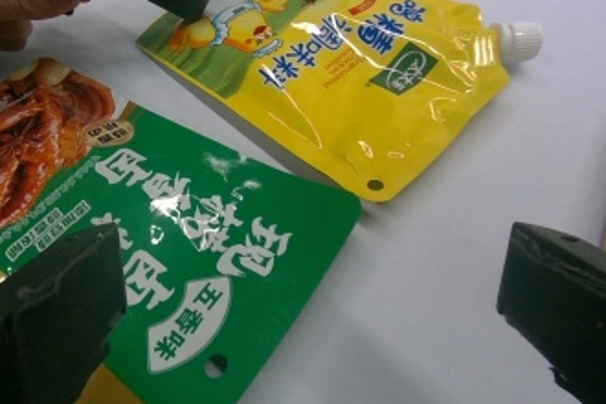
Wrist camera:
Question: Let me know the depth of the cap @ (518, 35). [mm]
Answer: 205 millimeters

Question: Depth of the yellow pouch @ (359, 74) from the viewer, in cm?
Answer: 20.8 centimeters

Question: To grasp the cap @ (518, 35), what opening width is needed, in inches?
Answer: 0.8 inches

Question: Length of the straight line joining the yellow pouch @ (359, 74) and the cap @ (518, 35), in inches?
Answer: 3.3 inches

